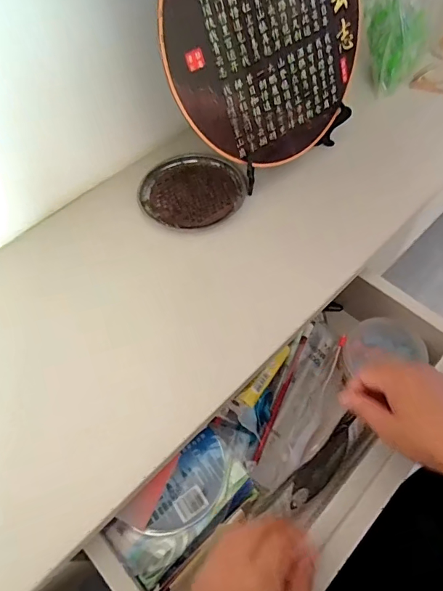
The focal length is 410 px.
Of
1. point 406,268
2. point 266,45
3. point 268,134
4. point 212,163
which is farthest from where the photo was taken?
point 406,268

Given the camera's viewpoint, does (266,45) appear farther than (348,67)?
No

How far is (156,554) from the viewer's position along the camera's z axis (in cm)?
40.9

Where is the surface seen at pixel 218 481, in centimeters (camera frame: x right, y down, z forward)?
(-0.4, 20.0, 44.0)

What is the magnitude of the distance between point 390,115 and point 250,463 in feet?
2.178

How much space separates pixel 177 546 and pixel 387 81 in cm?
77.2

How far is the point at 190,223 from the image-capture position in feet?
1.849

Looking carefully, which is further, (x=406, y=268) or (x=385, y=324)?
(x=406, y=268)

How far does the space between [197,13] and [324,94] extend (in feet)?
0.745

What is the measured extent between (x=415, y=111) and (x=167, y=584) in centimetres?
82.4

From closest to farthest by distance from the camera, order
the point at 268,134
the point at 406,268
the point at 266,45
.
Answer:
the point at 266,45, the point at 268,134, the point at 406,268

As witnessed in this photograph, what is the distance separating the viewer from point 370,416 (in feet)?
1.187

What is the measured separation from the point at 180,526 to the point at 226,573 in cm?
13.6

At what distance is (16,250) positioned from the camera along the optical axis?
52.6 cm

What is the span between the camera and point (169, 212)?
0.572 m

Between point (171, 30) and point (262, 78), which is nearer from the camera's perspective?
point (171, 30)

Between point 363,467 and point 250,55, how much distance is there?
0.483m

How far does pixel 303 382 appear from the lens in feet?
1.843

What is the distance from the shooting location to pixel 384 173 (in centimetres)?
80.0

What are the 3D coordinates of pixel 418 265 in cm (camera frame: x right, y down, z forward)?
(52.2, -8.0, 108.5)

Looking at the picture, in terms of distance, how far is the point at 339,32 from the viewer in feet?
1.818

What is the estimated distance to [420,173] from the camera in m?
0.796

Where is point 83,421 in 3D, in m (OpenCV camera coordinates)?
(-0.179, 0.164, 0.532)
